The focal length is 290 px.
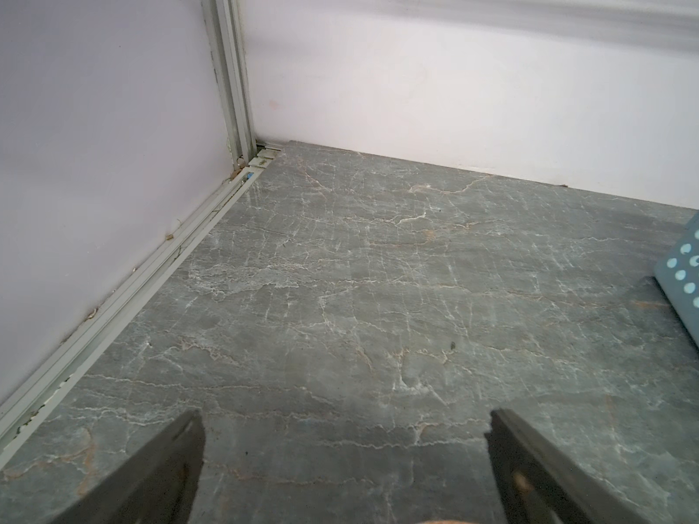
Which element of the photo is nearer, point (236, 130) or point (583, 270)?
point (583, 270)

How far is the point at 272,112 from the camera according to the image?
0.438 metres

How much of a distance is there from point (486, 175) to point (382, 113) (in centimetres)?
16.5

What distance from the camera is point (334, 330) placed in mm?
227

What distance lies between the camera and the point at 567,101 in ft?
1.174

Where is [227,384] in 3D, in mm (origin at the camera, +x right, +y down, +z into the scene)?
(-81, 75, 193)

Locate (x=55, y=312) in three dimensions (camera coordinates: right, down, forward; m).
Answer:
(-0.246, 0.040, 0.240)

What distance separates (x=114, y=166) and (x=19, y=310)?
0.134 metres

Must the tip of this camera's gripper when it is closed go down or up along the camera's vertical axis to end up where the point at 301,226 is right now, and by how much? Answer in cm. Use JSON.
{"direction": "up", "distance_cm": 8.4}

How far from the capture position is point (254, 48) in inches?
15.46

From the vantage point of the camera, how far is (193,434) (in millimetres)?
89

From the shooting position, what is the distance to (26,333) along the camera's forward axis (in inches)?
8.75

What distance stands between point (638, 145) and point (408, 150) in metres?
0.277

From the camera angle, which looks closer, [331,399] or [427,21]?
[331,399]

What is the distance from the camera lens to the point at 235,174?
456mm

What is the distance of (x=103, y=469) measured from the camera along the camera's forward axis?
15.8 cm

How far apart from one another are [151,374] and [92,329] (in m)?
0.111

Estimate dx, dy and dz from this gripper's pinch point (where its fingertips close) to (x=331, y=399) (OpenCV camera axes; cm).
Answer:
(-0.9, 3.4, 9.6)

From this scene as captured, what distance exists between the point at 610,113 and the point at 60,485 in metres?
0.576

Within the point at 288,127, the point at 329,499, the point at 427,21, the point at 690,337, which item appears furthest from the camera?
the point at 288,127

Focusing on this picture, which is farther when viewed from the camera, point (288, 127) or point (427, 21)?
point (288, 127)

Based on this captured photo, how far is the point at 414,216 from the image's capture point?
33.5 cm

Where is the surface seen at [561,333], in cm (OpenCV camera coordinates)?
(16.9, 5.3, 24.0)

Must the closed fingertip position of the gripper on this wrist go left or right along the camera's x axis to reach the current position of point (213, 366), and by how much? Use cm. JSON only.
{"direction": "left", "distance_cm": 9.1}

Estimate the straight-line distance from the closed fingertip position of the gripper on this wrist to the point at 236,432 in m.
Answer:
0.112

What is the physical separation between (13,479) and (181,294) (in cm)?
12.6

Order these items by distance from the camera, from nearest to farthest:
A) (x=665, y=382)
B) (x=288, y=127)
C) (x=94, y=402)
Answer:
1. (x=94, y=402)
2. (x=665, y=382)
3. (x=288, y=127)
